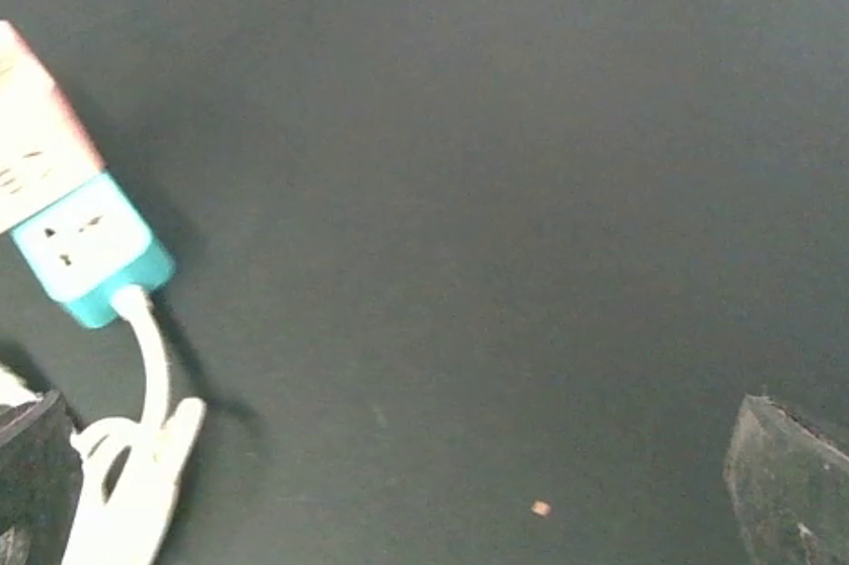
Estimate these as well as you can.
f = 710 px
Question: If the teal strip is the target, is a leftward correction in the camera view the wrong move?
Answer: no

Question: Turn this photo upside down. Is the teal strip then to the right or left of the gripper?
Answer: right

